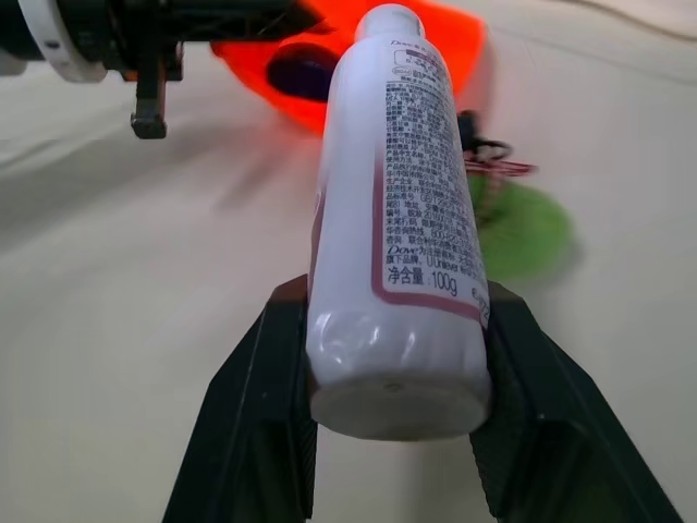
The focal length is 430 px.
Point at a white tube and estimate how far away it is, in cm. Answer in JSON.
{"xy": [398, 318], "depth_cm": 6.2}
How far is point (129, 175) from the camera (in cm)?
22.4
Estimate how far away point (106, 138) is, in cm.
24.7
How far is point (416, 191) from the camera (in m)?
0.075
